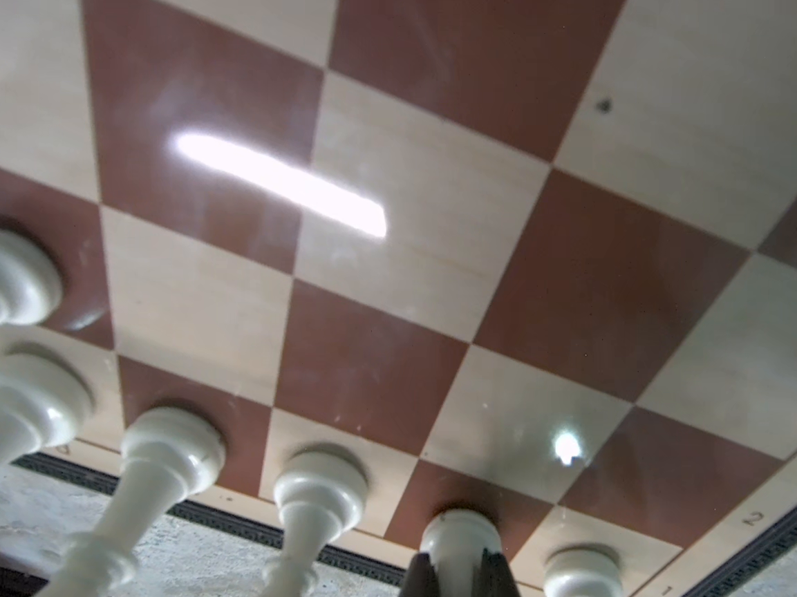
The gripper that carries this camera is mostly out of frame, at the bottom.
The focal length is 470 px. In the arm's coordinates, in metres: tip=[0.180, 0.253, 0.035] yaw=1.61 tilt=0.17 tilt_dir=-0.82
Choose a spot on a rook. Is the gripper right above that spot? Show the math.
Rook: pixel (581, 593)
Where the gripper would land: (450, 579)
Offset right in the image ≈ 0.028 m
Offset up in the image ≈ -0.010 m
Image right, in the arm's axes = (cos(yaw), sin(yaw)) = (cos(1.61), sin(1.61)) = (-0.039, 0.999)
Image up, in the arm's axes = (-sin(yaw), cos(yaw)) = (-0.999, -0.039)
Move = offset right × image right + offset up × image up = 0.028 × (-0.039, 0.999) + (-0.010) × (-0.999, -0.039) = (0.009, 0.028) m
New position = tip + move = (0.180, 0.253) + (0.009, 0.028) = (0.189, 0.281) m
Length of the move = √(0.009² + 0.028²) = 0.029 m
Lined up (within 0.02 m)? 0.029 ≥ 0.02, so no
